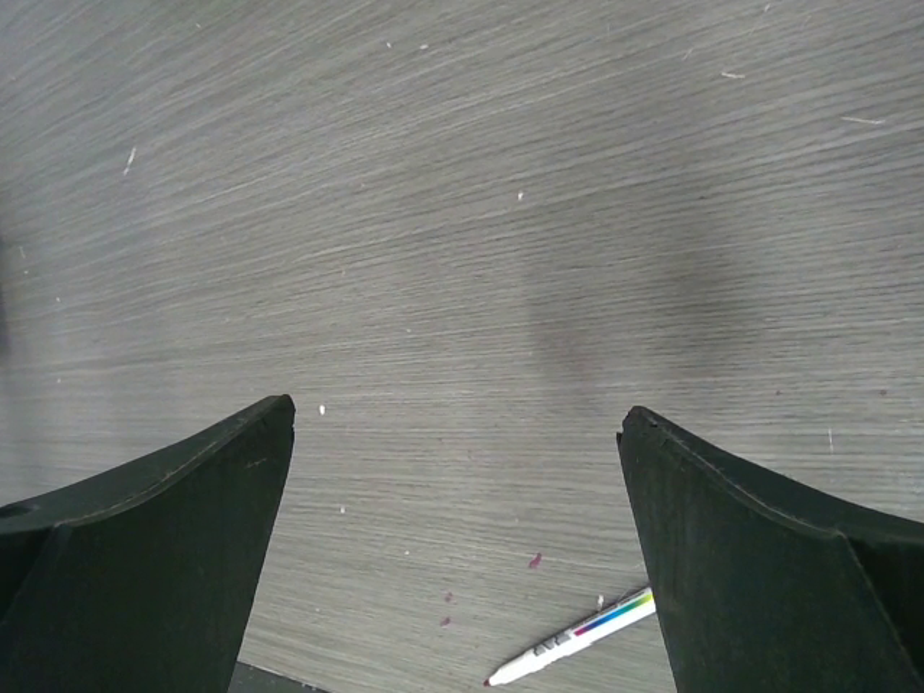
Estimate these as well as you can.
Q1. how far left-right is the marker relative to the hand
Measure in millimeters.
A1. right by 78

Q2. What's the depth to the marker? Measure in millimeters. Number only.
A2. 248

